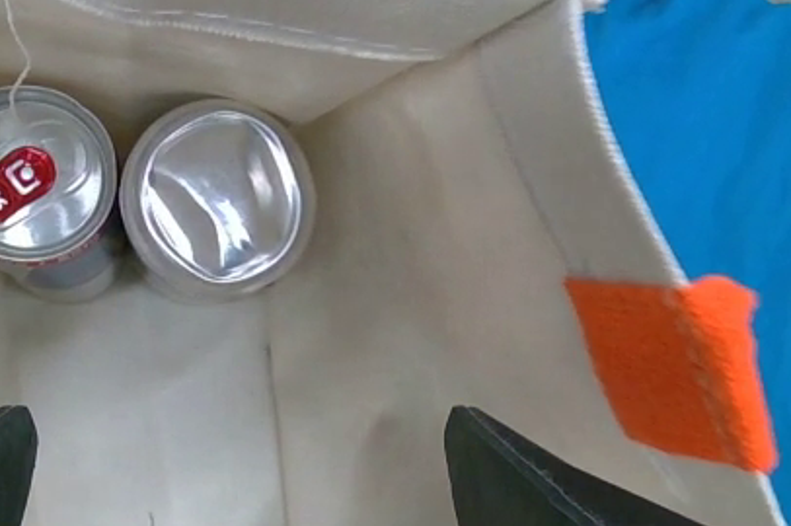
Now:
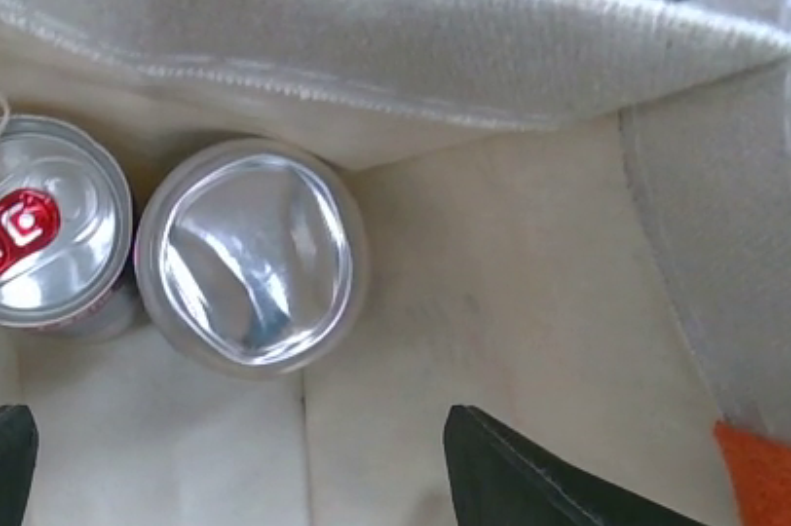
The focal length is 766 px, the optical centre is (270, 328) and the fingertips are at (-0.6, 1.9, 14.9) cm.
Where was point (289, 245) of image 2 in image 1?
[248, 183]
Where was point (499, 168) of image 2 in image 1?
[407, 104]
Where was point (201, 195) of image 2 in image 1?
[174, 145]
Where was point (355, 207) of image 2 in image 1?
[302, 156]
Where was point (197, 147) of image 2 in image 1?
[167, 108]
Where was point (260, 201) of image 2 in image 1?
[222, 148]
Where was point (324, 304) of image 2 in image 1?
[278, 233]
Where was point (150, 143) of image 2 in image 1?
[128, 106]
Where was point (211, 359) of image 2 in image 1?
[185, 284]
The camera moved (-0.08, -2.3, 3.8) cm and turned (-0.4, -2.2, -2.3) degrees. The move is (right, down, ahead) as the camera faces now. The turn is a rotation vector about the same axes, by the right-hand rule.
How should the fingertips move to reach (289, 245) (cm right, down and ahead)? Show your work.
Match in image 1: (248, 183)
Lens distortion: small
Without the rotation = (248, 183) rotated by (0.4, 2.2, 2.3) degrees = (283, 177)
Shift in y = 177 - 245 = -68 px
Pixels from centre = 177 - 328 = -151 px
Depth = (focal length * move down - pixels from centre * move ahead) / shift = (766 * (-2.3) - (-151) * 3.8) / (-68) = (-1761.8 - (-573.8)) / (-68) = -1188 / (-68) = 17.5 cm
Right of the camera = (x - centre x) * depth / focal length = (289 - 270) * 17.5 / 766 = 0.4 cm
Down from the camera = (y - centre y) * depth / focal length = (245 - 328) * 17.5 / 766 = -1.9 cm
Offset = (right, down, depth) - fingertips = (0.4, -1.9, 17.5) - (-0.6, 1.9, 14.9) = (1.0, -3.8, 2.6) cm
If I closed now, would that point be between the fingertips? no
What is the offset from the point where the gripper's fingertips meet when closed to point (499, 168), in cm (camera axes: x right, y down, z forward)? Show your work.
Match in image 1: (407, 104)
Lens distortion: small
Without the rotation = (407, 104) rotated by (0.4, 2.2, 2.3) degrees = (447, 103)
Shift in y = 103 - 168 = -65 px
Pixels from centre = 103 - 328 = -225 px
Depth = (focal length * move down - pixels from centre * move ahead) / shift = (766 * (-2.3) - (-225) * 3.8) / (-65) = (-1761.8 - (-855)) / (-65) = -906.8 / (-65) = 14.0 cm
Right of the camera = (x - centre x) * depth / focal length = (499 - 270) * 14.0 / 766 = 4.2 cm
Down from the camera = (y - centre y) * depth / focal length = (168 - 328) * 14.0 / 766 = -2.9 cm
Offset = (right, down, depth) - fingertips = (4.2, -2.9, 14.0) - (-0.6, 1.9, 14.9) = (4.8, -4.8, -0.9) cm
If I closed now, would that point be between the fingertips? no
